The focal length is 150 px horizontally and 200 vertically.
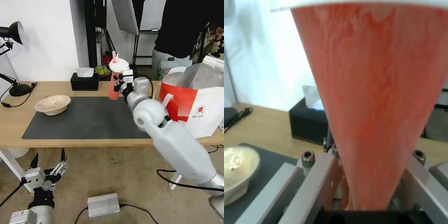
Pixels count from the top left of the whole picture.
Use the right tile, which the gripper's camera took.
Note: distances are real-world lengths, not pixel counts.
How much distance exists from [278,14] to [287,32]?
6.8 cm

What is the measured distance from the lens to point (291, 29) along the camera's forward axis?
656mm

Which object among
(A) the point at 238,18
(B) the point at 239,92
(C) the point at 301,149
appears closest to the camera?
(C) the point at 301,149

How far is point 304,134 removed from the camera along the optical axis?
1.981 ft

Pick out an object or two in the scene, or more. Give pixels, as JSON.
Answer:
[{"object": "cup", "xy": [379, 102]}]

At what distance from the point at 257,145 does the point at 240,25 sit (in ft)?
1.529

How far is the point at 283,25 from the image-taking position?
0.664m

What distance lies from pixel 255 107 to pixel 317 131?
47.1 centimetres

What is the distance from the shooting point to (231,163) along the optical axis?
1.529ft

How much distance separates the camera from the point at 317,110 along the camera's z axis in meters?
0.602

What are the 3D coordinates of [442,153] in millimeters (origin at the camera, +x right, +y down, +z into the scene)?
(391, 115, 540)

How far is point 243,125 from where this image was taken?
0.721 m

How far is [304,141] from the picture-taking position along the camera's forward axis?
0.618 meters

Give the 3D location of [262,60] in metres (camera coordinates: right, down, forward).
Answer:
(-0.368, -0.196, 0.763)

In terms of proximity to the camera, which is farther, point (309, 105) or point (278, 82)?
point (278, 82)

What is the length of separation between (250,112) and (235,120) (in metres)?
0.083

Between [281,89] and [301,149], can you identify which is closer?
[301,149]

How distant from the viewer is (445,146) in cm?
56.6
